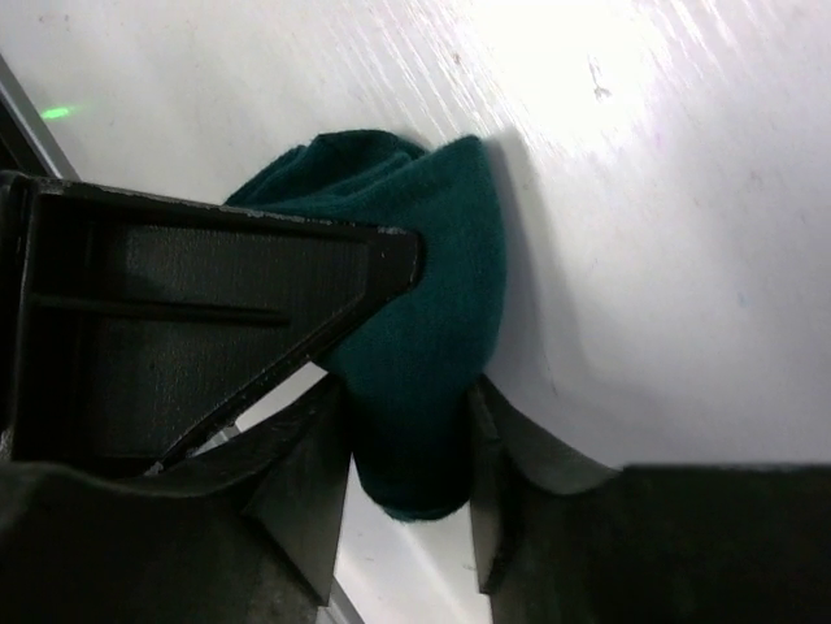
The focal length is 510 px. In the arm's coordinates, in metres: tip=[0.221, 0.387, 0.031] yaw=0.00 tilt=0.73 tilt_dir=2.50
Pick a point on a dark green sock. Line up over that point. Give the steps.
Dark green sock: at (408, 364)
Where the gripper would land: (439, 349)
Offset right in the image: about 0.013 m, ignoring height (the point only appears left of the landing spot because of the viewpoint)
Offset up in the image: about 0.017 m, ignoring height (the point only appears below the landing spot because of the viewpoint)
Image right, in the arm's axes = (cos(yaw), sin(yaw)) = (cos(0.00), sin(0.00)) = (1.000, 0.000)
Image up, in the arm's axes = (-sin(yaw), cos(yaw)) = (0.000, 1.000)
Move = offset right * image right + offset up * image up = 0.013 * (1.000, 0.000) + 0.017 * (0.000, 1.000) = (0.013, 0.017) m
Goal = tip + move = (0.221, 0.387) + (0.013, 0.017) = (0.234, 0.404) m
Distance to move = sqrt(0.013^2 + 0.017^2) = 0.021 m
Already lined up (within 0.02 m)? 0.021 >= 0.02, so no
